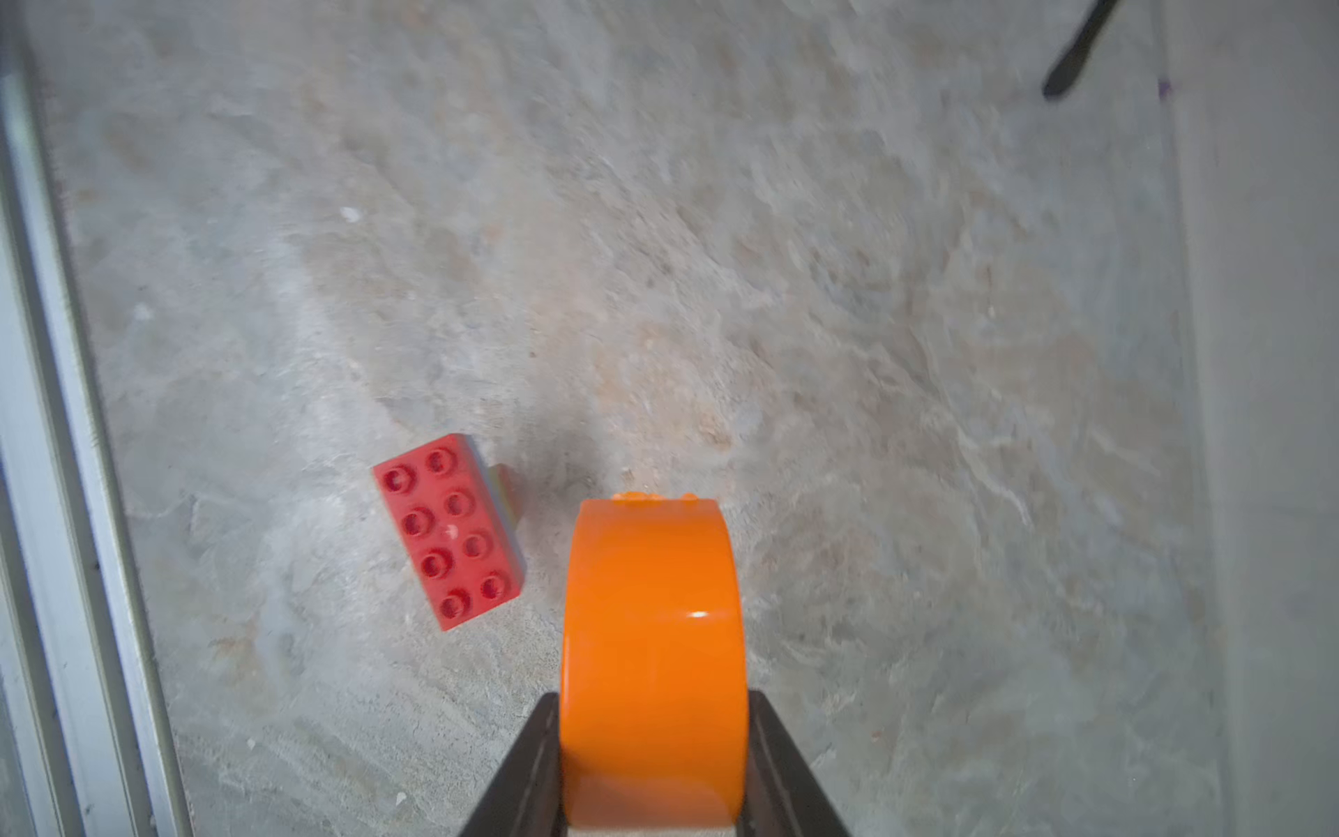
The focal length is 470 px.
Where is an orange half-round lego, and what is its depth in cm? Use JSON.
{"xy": [653, 707], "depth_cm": 7.6}
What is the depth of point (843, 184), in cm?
31.9
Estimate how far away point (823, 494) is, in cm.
31.5
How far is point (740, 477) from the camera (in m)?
0.304
